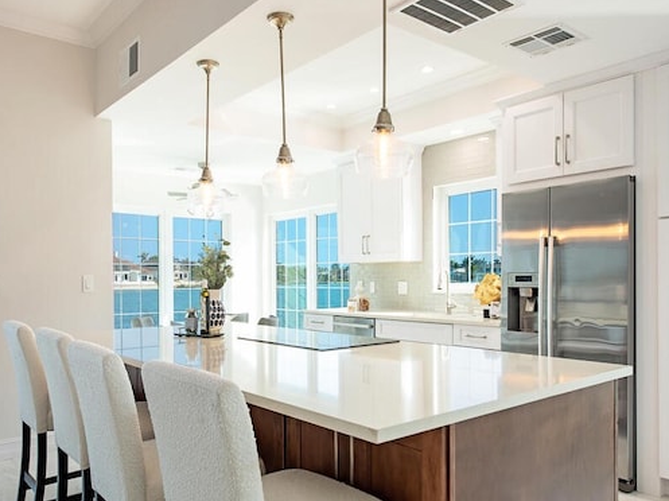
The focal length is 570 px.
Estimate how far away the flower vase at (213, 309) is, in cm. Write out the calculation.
Edges: (213, 289), (214, 336)
Real span ~ 25.8 cm
Apparent span = sqrt((214 - 213)**2 + (336 - 289)**2) = 47 px
Distance from the camera = focal length * real span / apparent span = 570 * 25.8 / 47 = 312.9 cm
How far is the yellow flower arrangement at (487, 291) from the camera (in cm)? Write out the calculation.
Edges: (487, 273), (487, 305)
Real span ~ 25.3 cm
Apparent span = 305 - 273 = 32 px
Distance from the camera = focal length * real span / apparent span = 570 * 25.3 / 32 = 450.7 cm
